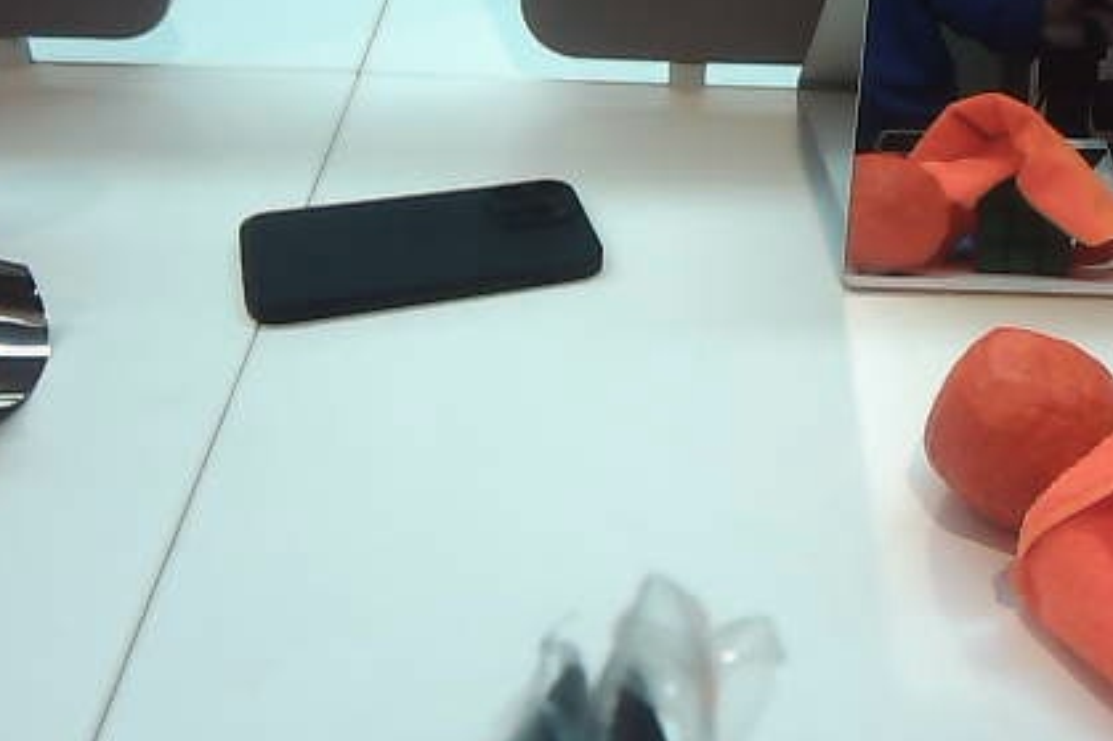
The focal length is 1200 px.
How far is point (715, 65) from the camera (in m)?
0.783
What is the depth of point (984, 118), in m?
0.562
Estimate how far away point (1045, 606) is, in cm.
40.8
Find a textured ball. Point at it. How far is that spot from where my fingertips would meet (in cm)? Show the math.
Where the fingertips would meet: at (595, 720), depth: about 9.5 cm
Textured ball: at (1024, 405), depth: about 42.1 cm
Forward = object depth - fingertip depth = 42.1 - 9.5 = 32.6 cm
Right of the fingertips: about 11.8 cm
Down from the fingertips: about 2.1 cm
Total distance = sqrt(forward^2 + right^2 + down^2) = sqrt(32.6^2 + 11.8^2 + 2.1^2) = 34.7 cm
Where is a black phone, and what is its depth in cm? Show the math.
Position in the image: (381, 253)
Opposite edges: (242, 271), (590, 231)
Size in the image = sqrt((590 - 242)^2 + (271 - 231)^2) = 350 px
Actual size: about 16.1 cm
Depth = focal length * actual size / size in the image = 1200 * 16.1 / 350 = 55.2 cm
